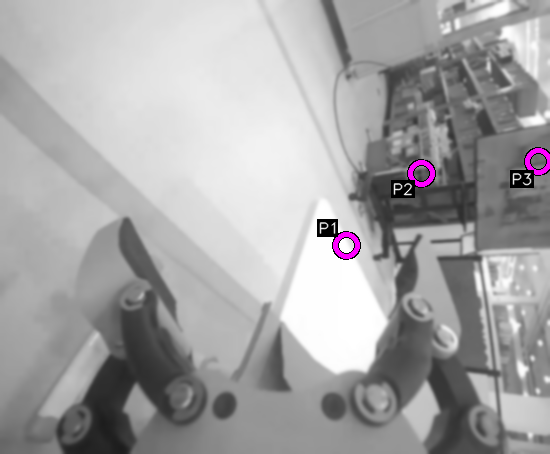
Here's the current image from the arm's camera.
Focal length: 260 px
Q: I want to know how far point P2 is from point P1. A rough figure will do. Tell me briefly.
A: Looks like 276 centimetres.
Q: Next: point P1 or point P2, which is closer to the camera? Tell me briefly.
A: Point P1.
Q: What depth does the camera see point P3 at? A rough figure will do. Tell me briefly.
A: I'd say 181 centimetres.
